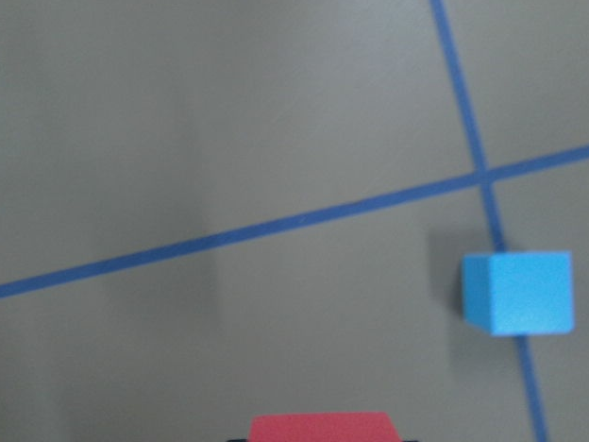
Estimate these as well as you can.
Distance from camera to the surface at x=496, y=277: does it exceed 22 cm? Return JSON. Answer: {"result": true}
Estimate how far from the lens the surface at x=268, y=251 is. Measure in cm. Return JSON. Answer: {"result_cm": 32.5}
I'd like the distance from the camera to the surface at x=148, y=82. Measure in cm. Return JSON. Answer: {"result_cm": 33.3}
